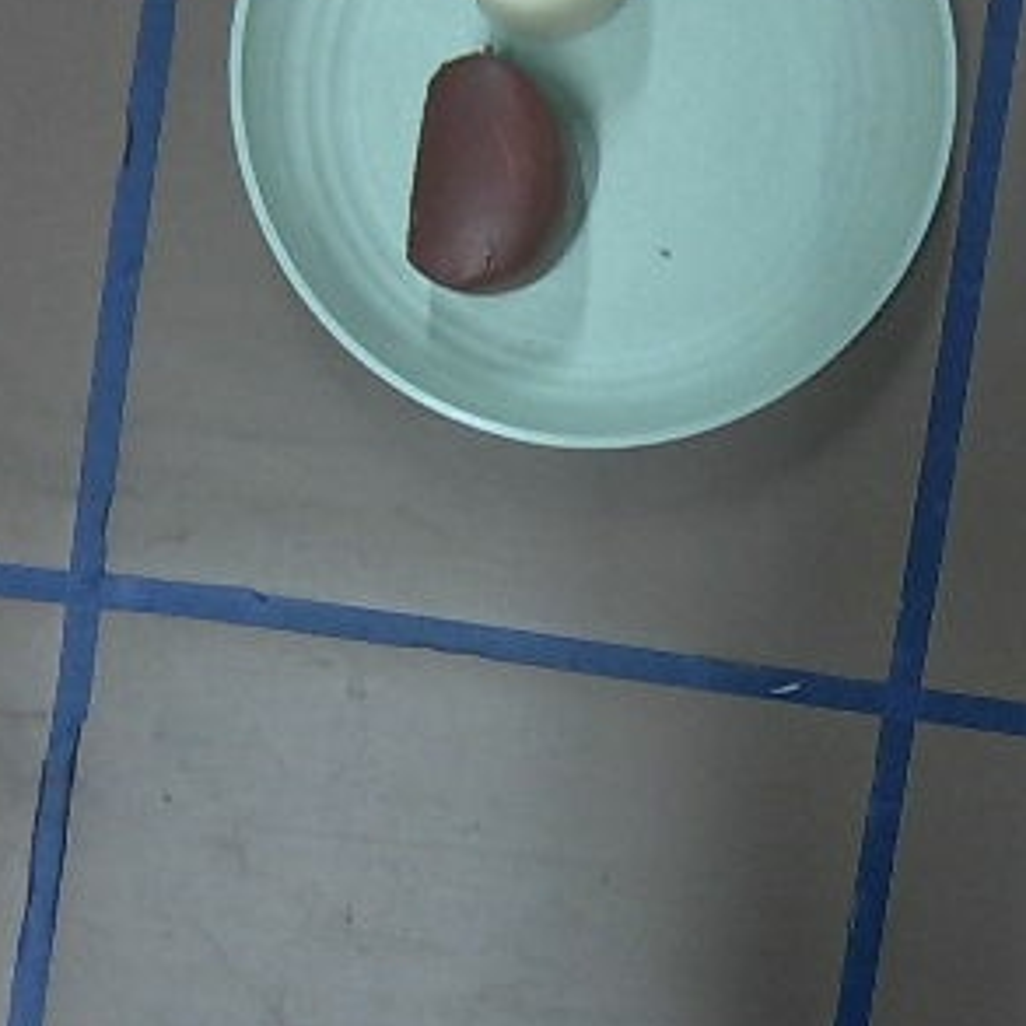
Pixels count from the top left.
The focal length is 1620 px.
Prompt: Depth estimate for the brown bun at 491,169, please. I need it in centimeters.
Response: 43.0 cm

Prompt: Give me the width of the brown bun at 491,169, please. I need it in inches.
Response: 1.6 in

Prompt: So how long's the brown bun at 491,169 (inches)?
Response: 2.4 in

